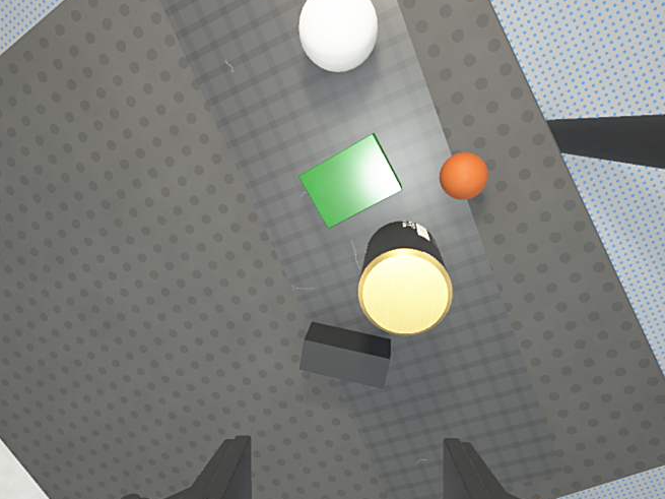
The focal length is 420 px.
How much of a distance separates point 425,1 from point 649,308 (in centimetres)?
138.7

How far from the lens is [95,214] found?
0.473 m

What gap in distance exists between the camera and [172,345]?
50.7cm

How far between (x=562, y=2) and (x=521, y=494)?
1216 millimetres

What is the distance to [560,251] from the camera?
0.414m

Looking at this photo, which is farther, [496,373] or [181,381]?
[181,381]

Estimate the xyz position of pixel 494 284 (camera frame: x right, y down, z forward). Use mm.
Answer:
(166, 35, 431)

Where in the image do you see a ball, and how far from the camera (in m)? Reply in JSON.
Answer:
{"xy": [463, 176], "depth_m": 0.364}

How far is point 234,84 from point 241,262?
0.185m

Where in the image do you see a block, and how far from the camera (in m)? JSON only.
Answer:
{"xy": [351, 181], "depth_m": 0.382}

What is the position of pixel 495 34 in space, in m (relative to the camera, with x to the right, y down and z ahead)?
(0.145, -0.191, 0.369)

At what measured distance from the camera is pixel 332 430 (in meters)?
0.510

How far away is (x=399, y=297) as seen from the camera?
332 mm

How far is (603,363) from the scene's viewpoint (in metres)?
0.440

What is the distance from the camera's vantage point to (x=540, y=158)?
39.3 cm

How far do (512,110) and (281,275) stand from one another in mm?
282

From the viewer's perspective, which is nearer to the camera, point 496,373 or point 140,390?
point 496,373

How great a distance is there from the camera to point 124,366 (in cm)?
52.6

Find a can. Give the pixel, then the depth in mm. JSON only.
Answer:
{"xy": [404, 279], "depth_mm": 327}

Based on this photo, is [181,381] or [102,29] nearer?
[102,29]
